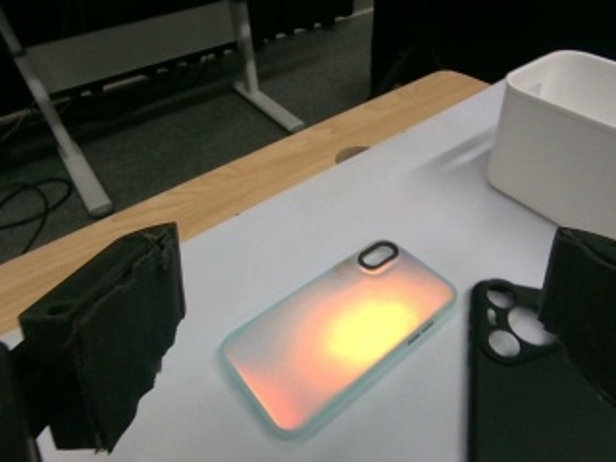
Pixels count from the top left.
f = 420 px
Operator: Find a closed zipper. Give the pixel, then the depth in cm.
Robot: The camera can't see the closed zipper from here.
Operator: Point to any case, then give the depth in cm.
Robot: 339,345, 26 centimetres
